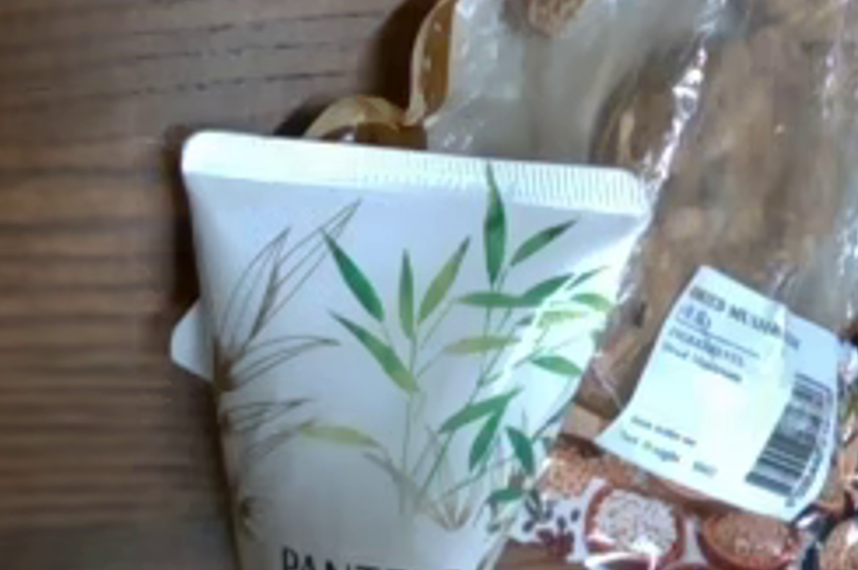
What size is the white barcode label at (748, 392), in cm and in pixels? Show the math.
True span: about 3.9 cm
Endpoints: (695, 490), (790, 315)
Span in the image = sqrt((790 - 695)^2 + (490 - 315)^2) = 199 px
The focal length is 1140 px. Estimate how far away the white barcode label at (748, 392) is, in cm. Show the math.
Depth = focal length * true span / span in the image = 1140 * 3.9 / 199 = 22.3 cm
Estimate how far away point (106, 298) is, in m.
0.217
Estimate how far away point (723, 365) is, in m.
0.216
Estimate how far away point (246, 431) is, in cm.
20.0
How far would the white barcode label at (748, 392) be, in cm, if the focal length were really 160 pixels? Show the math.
Depth = focal length * true span / span in the image = 160 * 3.9 / 199 = 3.1 cm
